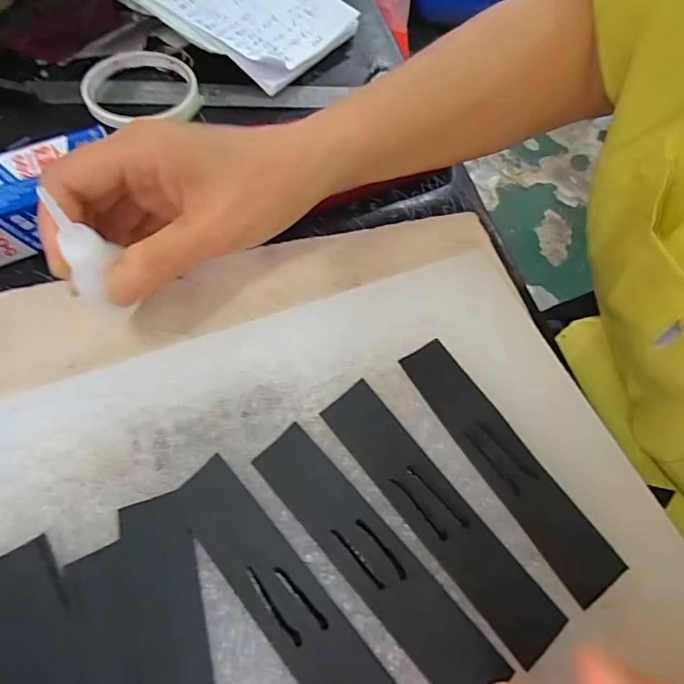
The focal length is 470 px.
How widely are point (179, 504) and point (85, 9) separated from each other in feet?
1.342

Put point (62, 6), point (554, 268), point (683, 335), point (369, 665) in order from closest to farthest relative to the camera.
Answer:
1. point (369, 665)
2. point (683, 335)
3. point (62, 6)
4. point (554, 268)

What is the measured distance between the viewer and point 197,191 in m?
0.205

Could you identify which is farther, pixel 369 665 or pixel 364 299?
pixel 364 299

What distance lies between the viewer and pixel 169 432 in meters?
0.209

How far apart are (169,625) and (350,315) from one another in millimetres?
152

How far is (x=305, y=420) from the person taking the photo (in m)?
0.214

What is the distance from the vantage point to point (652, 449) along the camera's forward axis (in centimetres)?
26.6

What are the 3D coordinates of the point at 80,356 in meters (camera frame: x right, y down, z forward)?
(-0.136, 0.008, 0.246)

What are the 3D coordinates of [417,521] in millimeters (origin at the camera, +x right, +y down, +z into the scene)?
(31, 75, 196)

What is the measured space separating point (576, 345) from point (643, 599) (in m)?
0.214

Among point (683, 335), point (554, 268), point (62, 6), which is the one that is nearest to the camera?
point (683, 335)

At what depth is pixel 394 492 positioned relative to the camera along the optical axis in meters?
0.202

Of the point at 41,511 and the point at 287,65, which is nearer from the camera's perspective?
the point at 41,511

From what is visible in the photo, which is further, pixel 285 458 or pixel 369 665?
pixel 285 458

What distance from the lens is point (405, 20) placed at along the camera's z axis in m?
0.632

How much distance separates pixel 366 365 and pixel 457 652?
0.399ft

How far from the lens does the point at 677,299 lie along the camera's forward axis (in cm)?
22.8

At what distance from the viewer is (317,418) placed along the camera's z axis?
215 mm

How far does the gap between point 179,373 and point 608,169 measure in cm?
27.3

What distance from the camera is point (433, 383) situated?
226mm

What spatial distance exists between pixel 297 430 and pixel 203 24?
364mm

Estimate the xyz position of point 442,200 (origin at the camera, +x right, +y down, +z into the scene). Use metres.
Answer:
(0.075, -0.106, 0.353)
